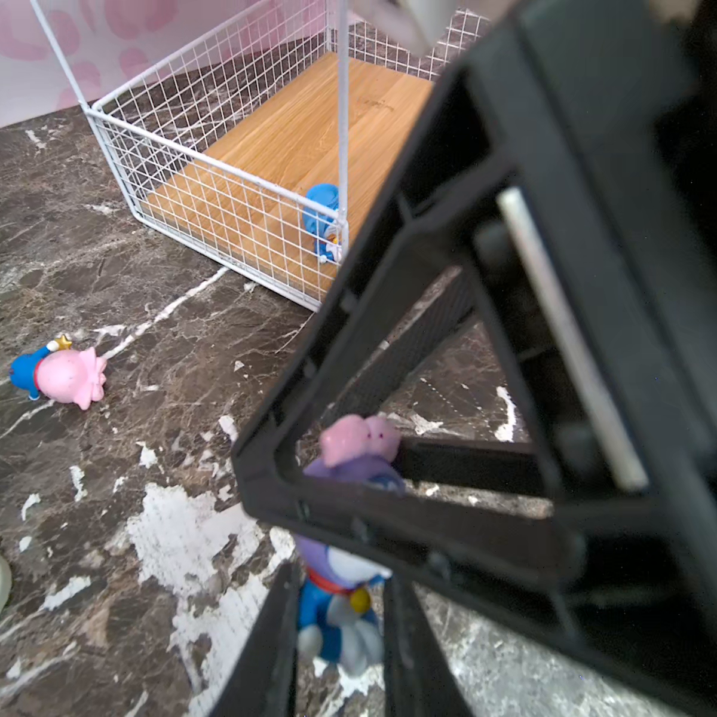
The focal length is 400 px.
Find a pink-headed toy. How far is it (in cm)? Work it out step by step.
Location: (62, 371)
Endpoints: (14, 361), (106, 378)
Span in pixels = √((106 − 14)² + (378 − 361)²) = 94 px
Physical span ≈ 5.1 cm
Distance = focal length × physical span / span in pixels = 400 × 5.1 / 94 = 21.7 cm
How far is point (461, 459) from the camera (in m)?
0.094
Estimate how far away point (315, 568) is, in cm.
8.7
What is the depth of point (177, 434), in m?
0.234
